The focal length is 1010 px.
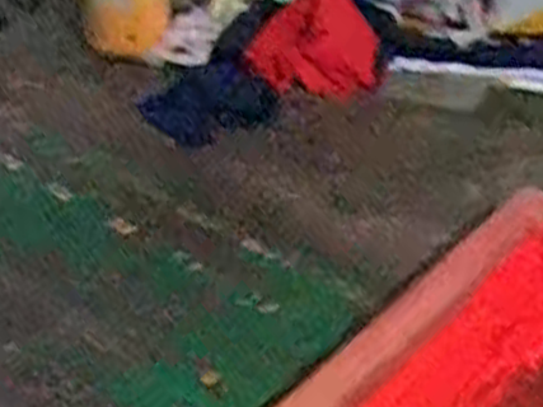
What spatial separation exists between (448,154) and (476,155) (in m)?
0.024

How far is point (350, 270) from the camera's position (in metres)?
0.796

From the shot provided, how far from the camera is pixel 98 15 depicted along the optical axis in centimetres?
105.6

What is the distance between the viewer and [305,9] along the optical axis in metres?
1.063

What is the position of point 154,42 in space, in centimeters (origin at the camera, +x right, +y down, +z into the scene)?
(-13.2, -18.2, 113.7)

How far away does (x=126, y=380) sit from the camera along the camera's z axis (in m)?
0.662

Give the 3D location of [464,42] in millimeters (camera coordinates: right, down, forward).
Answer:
(195, -163, 1055)

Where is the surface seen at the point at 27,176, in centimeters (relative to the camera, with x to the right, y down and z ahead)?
(-24.6, -2.8, 100.0)

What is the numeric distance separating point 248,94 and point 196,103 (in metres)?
0.053

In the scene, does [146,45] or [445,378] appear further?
[146,45]

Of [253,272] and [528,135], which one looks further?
[528,135]

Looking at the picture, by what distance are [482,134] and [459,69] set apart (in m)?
0.138

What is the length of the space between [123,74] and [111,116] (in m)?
0.050

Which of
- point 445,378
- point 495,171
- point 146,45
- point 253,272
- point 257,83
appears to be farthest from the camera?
point 146,45

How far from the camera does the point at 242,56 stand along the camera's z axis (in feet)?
3.447

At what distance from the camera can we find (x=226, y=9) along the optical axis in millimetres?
1148

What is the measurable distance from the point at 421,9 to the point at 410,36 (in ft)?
0.159

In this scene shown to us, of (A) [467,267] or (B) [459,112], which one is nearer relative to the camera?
(A) [467,267]

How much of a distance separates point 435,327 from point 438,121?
1.036ft

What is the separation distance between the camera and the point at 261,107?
99.5 centimetres

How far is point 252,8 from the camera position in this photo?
1116mm

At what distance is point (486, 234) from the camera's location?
2.435 feet

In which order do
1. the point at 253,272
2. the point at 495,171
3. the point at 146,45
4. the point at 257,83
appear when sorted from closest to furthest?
the point at 253,272
the point at 495,171
the point at 257,83
the point at 146,45
